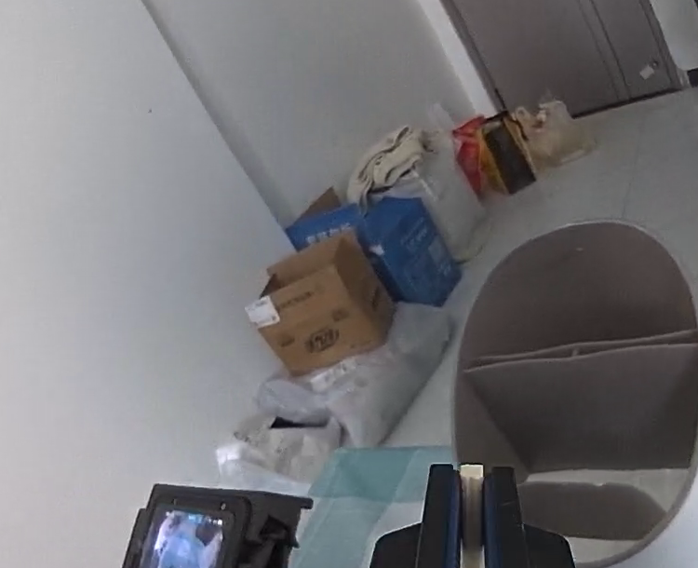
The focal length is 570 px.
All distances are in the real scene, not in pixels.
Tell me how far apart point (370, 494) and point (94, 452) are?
866 millimetres

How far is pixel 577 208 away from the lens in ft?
5.323

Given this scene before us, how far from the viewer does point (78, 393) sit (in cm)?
108.2

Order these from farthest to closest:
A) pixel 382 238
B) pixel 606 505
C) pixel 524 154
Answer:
pixel 524 154 > pixel 382 238 > pixel 606 505

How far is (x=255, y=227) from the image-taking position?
1498 millimetres

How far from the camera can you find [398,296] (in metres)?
1.478

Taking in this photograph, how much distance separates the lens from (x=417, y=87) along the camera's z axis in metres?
2.265

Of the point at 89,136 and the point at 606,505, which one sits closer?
the point at 606,505

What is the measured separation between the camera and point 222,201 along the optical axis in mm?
1442

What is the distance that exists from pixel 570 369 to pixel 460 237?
4.997 feet

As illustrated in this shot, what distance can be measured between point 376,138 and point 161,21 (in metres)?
0.892

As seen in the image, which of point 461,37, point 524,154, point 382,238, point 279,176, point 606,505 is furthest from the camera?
point 461,37

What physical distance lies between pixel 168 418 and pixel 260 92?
0.953 metres

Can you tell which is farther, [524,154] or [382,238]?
[524,154]

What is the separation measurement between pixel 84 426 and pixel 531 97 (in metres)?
2.309

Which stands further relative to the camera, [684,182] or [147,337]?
[684,182]

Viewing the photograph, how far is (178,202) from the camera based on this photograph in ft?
4.413

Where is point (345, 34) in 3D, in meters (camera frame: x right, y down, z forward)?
(-0.045, -0.907, 1.970)

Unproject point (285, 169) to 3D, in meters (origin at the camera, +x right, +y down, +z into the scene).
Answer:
(-0.193, -0.334, 1.659)

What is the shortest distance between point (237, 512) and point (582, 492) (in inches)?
5.62

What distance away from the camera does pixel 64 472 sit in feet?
3.345

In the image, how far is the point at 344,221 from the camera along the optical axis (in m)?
1.461

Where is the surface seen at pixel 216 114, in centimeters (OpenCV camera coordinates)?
(-37.5, -45.9, 150.3)
